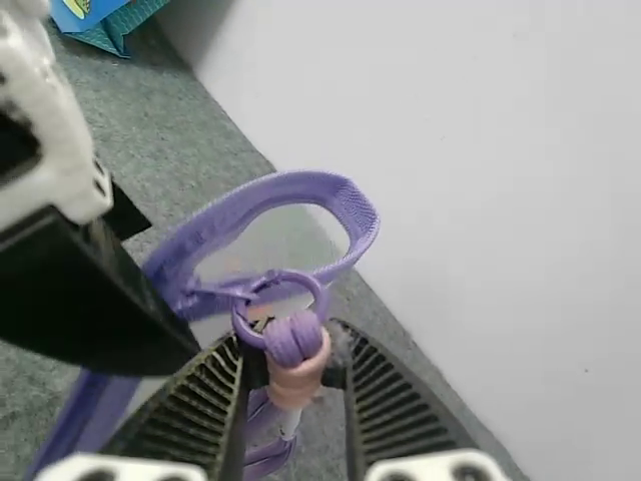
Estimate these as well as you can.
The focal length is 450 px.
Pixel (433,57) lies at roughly 45.5 cm from the camera.
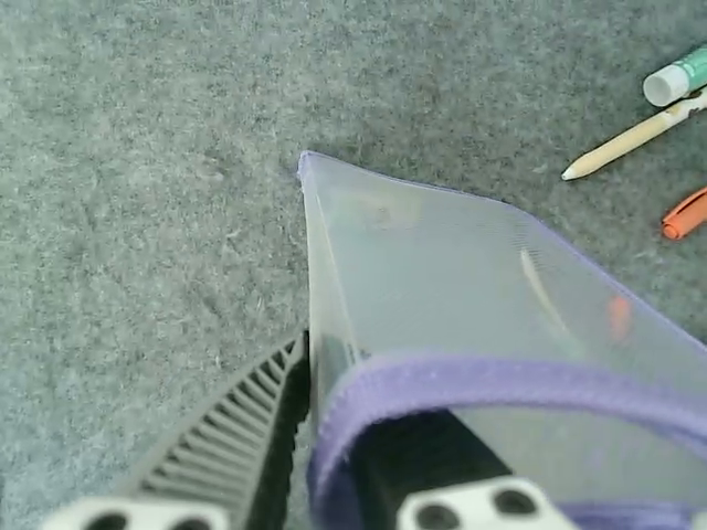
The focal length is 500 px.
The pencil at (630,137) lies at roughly 29.3 cm from the camera.
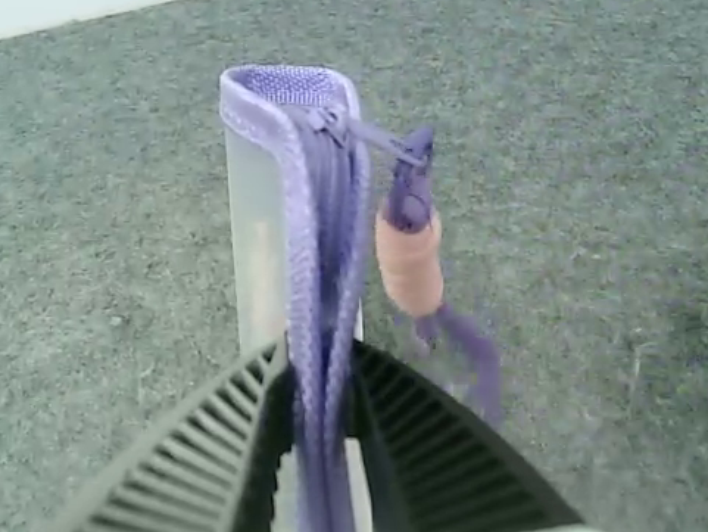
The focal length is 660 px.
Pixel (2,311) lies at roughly 35.4 cm from the camera.
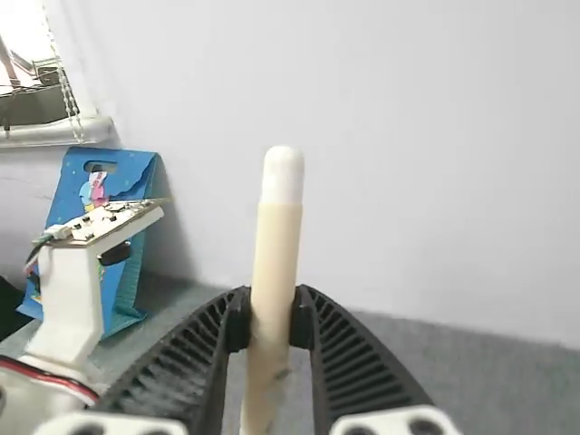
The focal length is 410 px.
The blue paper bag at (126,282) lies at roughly 56.0 cm from the camera.
